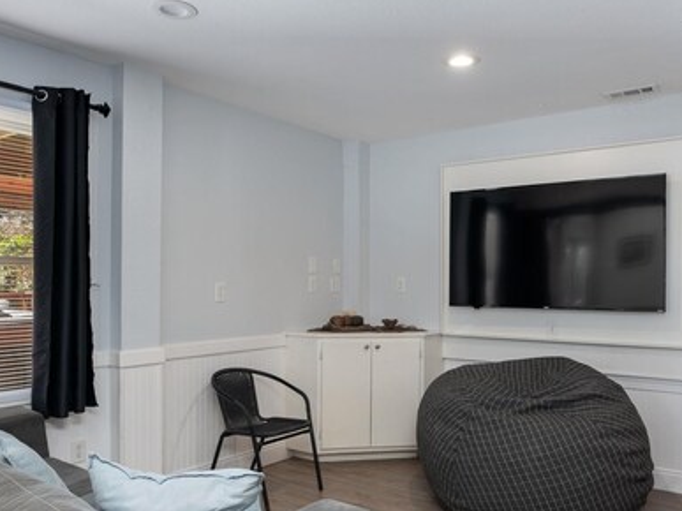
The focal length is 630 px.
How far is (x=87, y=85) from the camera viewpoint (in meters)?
3.49

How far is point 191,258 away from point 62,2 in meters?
1.69

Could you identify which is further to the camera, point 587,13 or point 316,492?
point 316,492

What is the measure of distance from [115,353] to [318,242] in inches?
77.5

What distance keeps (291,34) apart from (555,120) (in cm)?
219

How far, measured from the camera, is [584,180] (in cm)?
418

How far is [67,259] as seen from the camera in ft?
10.5

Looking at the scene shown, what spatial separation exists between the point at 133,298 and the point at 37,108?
3.51 feet

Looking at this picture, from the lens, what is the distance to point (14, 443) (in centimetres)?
206

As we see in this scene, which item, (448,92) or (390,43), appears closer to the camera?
(390,43)

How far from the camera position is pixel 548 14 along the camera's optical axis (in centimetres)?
271

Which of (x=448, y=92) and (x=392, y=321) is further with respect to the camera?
(x=392, y=321)

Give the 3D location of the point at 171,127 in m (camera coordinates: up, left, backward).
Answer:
(0.78, 1.02, -3.96)

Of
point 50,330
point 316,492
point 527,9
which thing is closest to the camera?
point 527,9

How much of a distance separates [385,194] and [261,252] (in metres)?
1.27

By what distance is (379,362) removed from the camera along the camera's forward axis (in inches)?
181

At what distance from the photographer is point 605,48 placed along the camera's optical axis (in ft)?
10.1

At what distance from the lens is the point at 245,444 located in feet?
14.3

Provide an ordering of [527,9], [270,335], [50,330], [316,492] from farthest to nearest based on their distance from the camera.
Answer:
[270,335]
[316,492]
[50,330]
[527,9]

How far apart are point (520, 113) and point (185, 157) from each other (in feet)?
7.47

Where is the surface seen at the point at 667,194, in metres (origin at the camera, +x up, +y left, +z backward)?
(0.38, -2.05, -3.85)

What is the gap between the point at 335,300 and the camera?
17.2 ft

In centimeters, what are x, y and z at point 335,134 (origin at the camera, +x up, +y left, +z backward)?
(97, 3, -514)
